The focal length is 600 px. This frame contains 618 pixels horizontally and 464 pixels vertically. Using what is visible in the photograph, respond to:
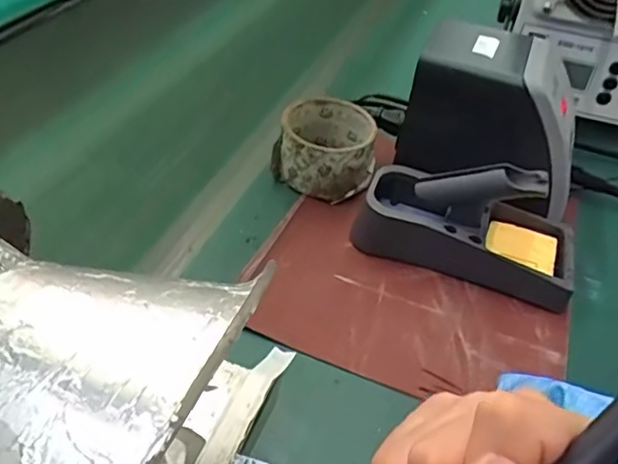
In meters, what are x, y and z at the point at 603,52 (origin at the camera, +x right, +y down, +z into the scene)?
(0.303, -0.185, 0.613)

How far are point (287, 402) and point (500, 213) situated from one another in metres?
0.24

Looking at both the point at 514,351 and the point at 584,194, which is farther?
the point at 584,194

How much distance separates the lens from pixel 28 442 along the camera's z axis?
0.564 feet

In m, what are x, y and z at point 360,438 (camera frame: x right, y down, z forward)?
(0.031, 0.124, 0.358)

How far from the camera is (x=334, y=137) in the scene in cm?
58.4

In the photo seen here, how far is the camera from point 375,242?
1.543ft

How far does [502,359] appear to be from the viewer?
417 millimetres

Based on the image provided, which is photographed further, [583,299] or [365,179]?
[365,179]

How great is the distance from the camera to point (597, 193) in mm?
569

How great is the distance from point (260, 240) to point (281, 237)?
1.7 cm

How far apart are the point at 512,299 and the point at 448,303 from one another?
0.169 ft

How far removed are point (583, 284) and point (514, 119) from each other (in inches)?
5.83

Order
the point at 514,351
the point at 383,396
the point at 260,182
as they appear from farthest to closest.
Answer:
the point at 260,182 > the point at 514,351 > the point at 383,396

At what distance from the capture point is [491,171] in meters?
0.43

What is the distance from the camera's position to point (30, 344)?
193mm

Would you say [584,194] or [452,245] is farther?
[584,194]

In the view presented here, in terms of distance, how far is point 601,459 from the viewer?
0.586 feet

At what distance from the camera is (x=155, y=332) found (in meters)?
0.20

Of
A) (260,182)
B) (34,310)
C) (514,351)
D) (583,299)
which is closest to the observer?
(34,310)

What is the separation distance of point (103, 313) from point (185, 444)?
166mm

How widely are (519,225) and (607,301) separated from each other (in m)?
0.09

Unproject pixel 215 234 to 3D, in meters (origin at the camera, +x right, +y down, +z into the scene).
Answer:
(-0.074, 0.002, 0.470)
